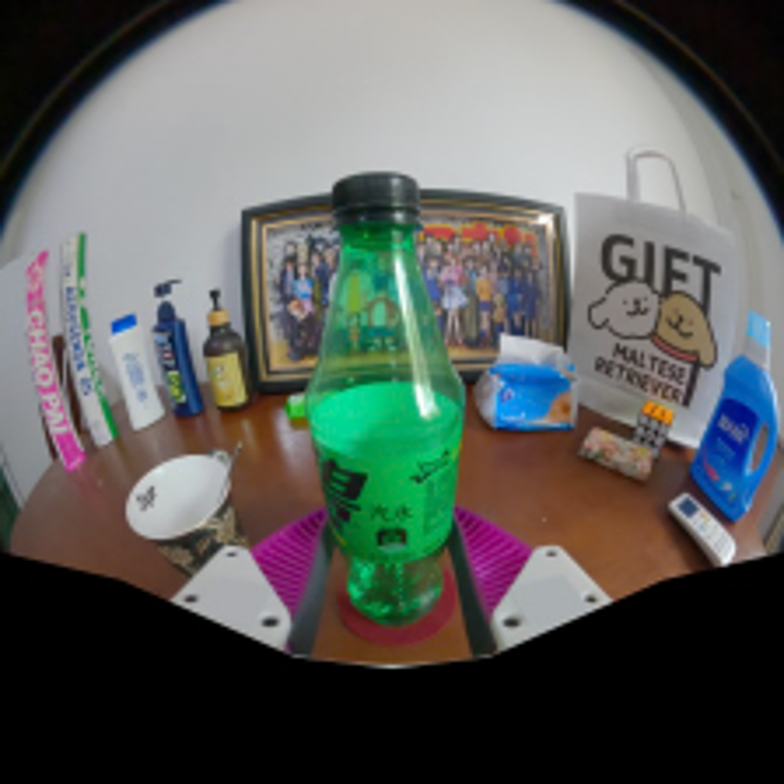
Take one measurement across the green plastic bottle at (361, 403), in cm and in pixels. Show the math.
Actual size ≈ 5.7 cm
Endpoints: (308, 414), (459, 384)
Apparent size = √((459 − 308)² + (414 − 384)²) = 154 px
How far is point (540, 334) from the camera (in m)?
0.540
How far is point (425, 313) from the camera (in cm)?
10.4
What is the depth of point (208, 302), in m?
0.556
